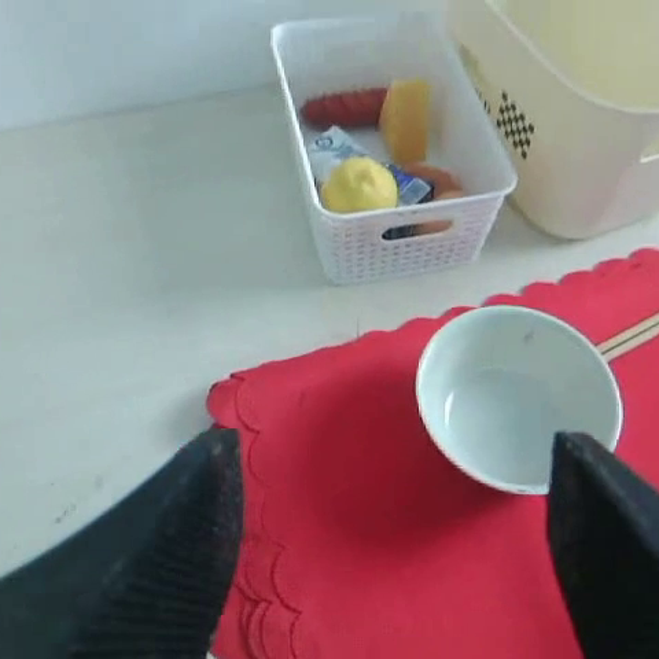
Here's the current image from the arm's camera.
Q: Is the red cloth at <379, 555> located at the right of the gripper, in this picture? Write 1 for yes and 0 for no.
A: 0
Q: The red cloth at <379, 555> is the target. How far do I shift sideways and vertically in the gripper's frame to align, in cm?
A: 1.1 cm to the left, then 21.5 cm down
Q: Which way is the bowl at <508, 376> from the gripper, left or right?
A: right
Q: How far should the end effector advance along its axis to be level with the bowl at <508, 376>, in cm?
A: 31.9 cm
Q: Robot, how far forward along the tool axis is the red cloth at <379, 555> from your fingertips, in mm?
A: 226 mm
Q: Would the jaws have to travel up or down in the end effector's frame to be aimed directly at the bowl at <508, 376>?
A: down
